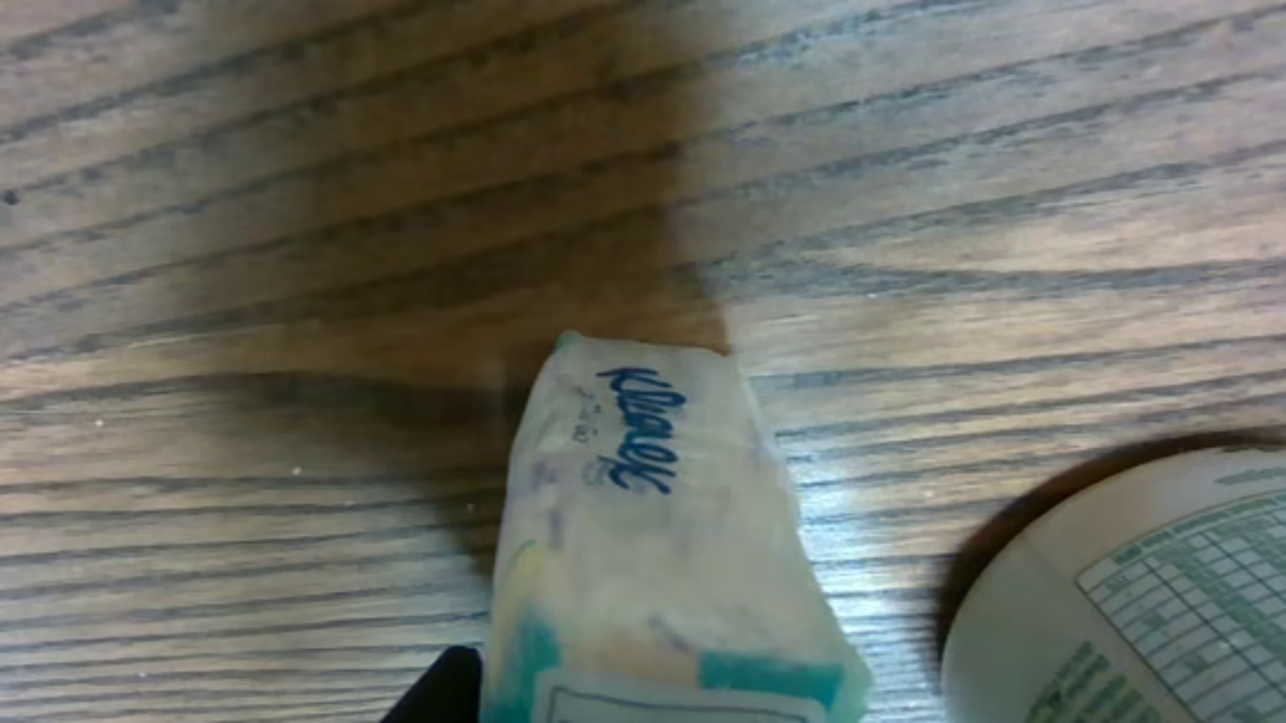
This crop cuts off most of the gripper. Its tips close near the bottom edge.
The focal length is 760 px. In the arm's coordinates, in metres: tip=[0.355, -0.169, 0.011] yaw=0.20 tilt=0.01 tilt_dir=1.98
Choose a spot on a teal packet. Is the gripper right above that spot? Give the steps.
Teal packet: at (678, 679)
Where the gripper would land: (577, 598)
Gap right in the image ≈ 0.008 m
Gap up in the image ≈ 0.030 m, after correcting for the viewing angle (in raw pixels, the point is below the landing spot)
Image right, in the arm's axes = (cos(yaw), sin(yaw)) = (cos(0.20), sin(0.20)) = (0.980, 0.199)
Image up, in the arm's axes = (-sin(yaw), cos(yaw)) = (-0.199, 0.980)
Move = gap right × image right + gap up × image up = 0.008 × (0.980, 0.199) + 0.030 × (-0.199, 0.980) = (0.002, 0.031) m
New position = tip + move = (0.355, -0.169) + (0.002, 0.031) = (0.357, -0.138) m
Distance to move = √(0.002² + 0.031²) = 0.031 m
Lined up (within 0.02 m)? 0.031 ≥ 0.02, so no
